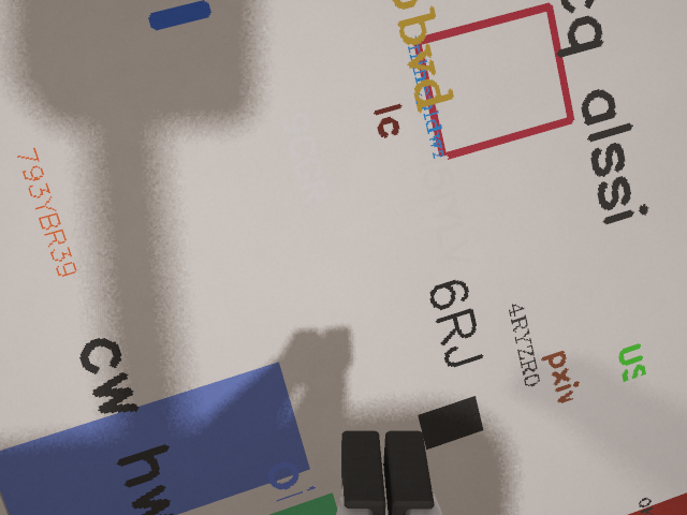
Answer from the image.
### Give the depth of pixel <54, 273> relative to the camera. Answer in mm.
148

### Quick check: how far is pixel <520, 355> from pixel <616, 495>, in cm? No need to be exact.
5

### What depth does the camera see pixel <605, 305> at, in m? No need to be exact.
0.18

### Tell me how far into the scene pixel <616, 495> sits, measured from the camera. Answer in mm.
188

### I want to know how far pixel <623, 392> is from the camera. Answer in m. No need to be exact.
0.18

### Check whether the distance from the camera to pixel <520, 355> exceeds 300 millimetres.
No

